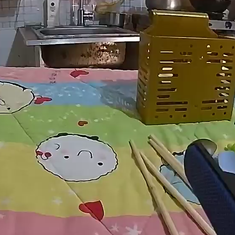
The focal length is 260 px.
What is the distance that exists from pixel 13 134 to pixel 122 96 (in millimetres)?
217

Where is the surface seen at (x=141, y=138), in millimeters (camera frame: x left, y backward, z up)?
(-32, -348, -28)

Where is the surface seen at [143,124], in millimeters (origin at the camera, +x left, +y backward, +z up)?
(-38, -387, -11)

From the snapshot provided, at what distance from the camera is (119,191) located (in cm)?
25.1

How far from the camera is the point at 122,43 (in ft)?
4.28

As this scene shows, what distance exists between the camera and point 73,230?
0.20 meters

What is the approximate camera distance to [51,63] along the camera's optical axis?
124.2 centimetres

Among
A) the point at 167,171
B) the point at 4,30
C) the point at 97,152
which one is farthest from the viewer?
the point at 4,30

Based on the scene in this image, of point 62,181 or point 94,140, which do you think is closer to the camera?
point 62,181

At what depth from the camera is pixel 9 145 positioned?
300mm

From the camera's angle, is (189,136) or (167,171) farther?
(189,136)

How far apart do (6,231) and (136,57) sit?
126.7 cm

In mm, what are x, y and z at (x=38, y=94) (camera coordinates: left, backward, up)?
(144, -460, 41)

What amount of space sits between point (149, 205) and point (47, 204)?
0.308 ft

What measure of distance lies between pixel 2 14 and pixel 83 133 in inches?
55.99

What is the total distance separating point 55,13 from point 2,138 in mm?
1387

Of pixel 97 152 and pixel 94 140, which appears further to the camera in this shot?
pixel 94 140

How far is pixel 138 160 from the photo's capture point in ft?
0.99

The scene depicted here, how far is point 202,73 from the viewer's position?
37.0 cm

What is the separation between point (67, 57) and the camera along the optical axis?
4.006 ft

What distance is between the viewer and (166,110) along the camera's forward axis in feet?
1.27

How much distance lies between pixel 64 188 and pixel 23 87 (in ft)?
0.98

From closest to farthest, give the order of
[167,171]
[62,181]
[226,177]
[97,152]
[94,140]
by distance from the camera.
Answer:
1. [226,177]
2. [62,181]
3. [167,171]
4. [97,152]
5. [94,140]
